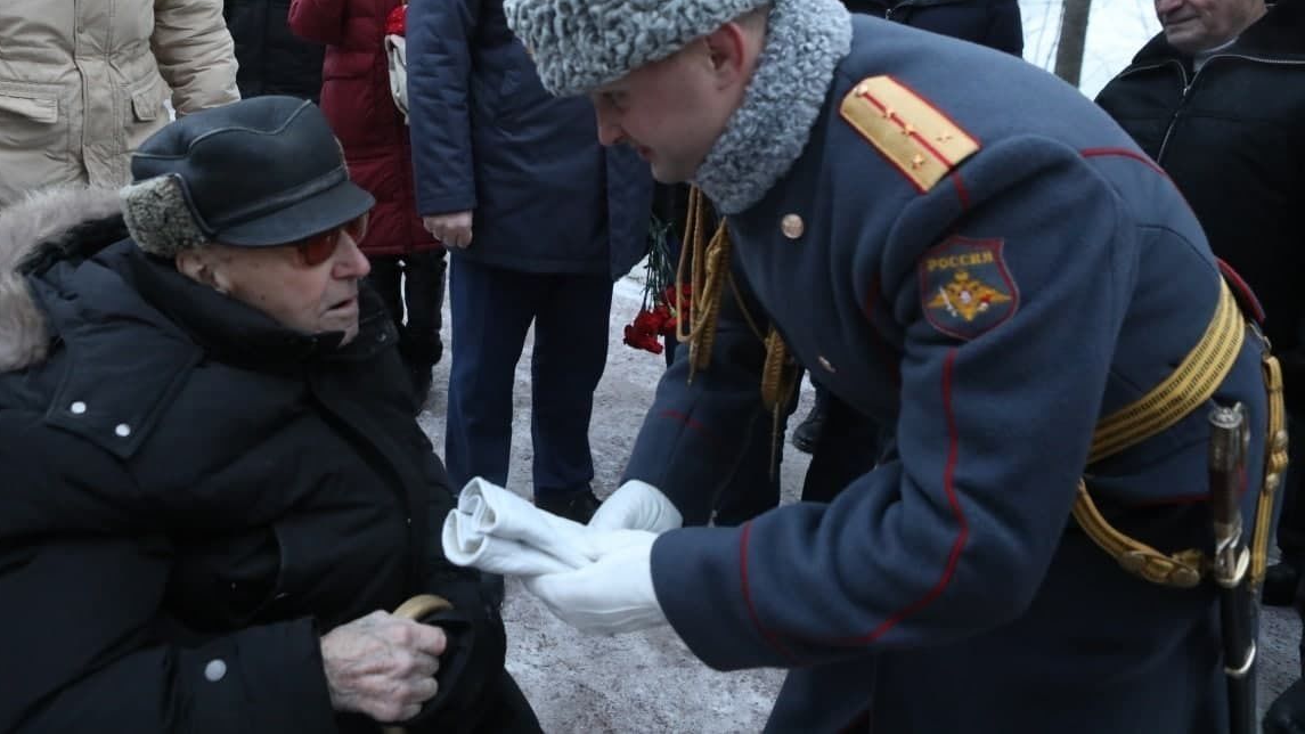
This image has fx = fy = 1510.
how wide the black leather cap at column 257, row 172 is? Roughly is fine.

0.2m.

Which has the larger depth value, the white glove at column 606, row 588 or the dark trousers at column 553, row 369?

The dark trousers.

Can the hand, opened 0.16m, get around the white glove at column 606, row 588?

Yes.

How long does the black leather cap at column 257, row 172 measure from end to end? Roughly is fine.

0.3m.

